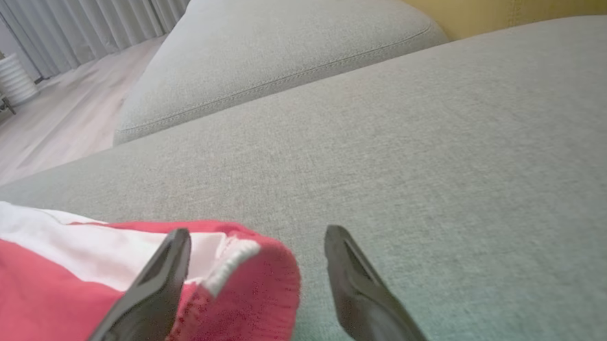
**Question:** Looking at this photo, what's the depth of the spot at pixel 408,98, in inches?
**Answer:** 10.2 inches.

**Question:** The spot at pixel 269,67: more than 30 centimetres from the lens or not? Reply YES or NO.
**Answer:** YES.

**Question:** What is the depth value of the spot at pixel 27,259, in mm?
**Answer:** 146 millimetres.

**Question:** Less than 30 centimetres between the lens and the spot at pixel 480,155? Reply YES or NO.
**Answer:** YES.

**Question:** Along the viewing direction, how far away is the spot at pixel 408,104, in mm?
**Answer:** 252 millimetres.

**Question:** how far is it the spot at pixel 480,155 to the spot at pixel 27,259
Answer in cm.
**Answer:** 23.8 centimetres.

